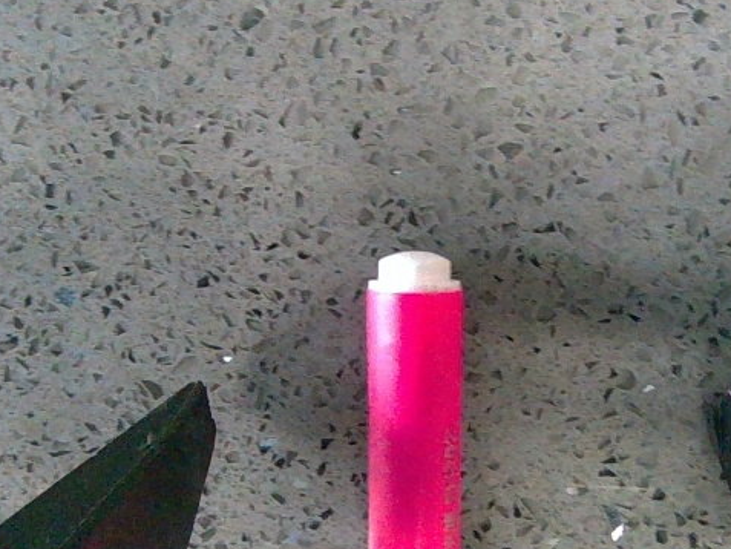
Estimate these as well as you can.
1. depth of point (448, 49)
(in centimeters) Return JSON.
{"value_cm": 10.3}
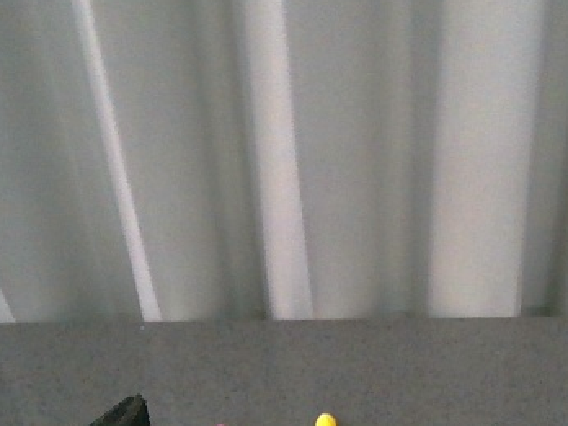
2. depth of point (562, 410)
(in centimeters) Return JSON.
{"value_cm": 49.7}
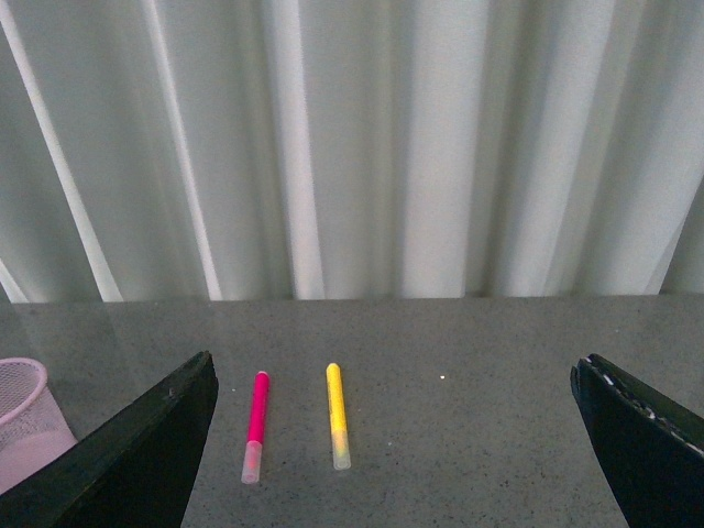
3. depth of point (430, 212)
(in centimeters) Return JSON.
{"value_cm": 60.2}
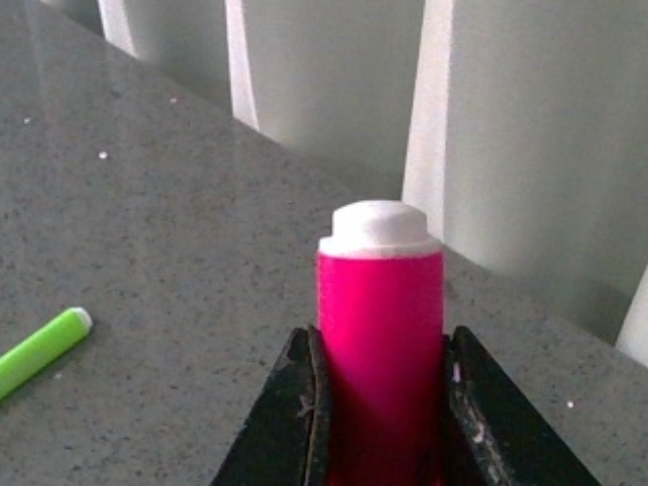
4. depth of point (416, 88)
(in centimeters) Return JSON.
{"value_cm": 43.7}
